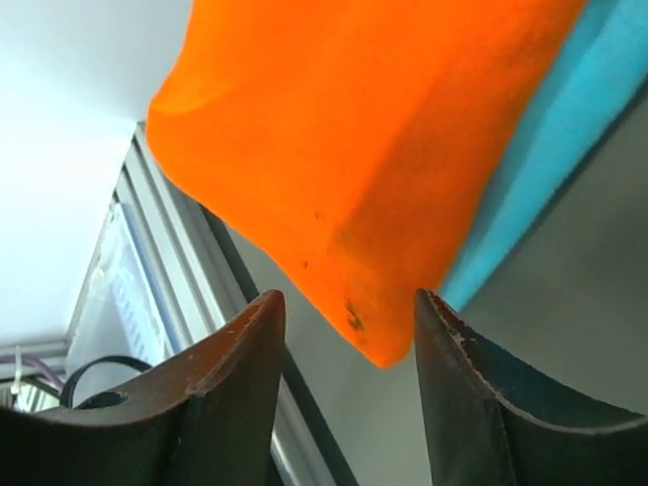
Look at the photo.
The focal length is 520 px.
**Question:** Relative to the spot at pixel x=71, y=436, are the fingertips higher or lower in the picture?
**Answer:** Higher.

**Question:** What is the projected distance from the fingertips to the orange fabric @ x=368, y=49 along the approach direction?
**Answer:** Approx. 5.0 cm.

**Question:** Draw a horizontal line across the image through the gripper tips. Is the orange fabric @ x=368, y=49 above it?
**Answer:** Yes.

